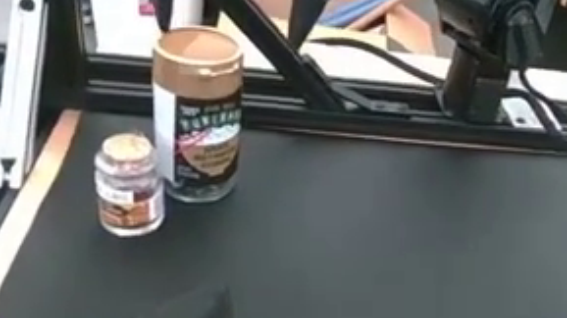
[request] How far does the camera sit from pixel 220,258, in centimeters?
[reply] approx. 42.5 centimeters
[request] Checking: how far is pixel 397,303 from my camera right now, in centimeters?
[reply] approx. 40.2 centimeters
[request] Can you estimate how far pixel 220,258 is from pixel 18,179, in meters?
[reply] approx. 0.156 meters
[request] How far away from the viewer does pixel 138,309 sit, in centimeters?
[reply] approx. 38.6 centimeters
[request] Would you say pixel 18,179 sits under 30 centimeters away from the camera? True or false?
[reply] false
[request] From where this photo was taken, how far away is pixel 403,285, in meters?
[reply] approx. 0.415 meters
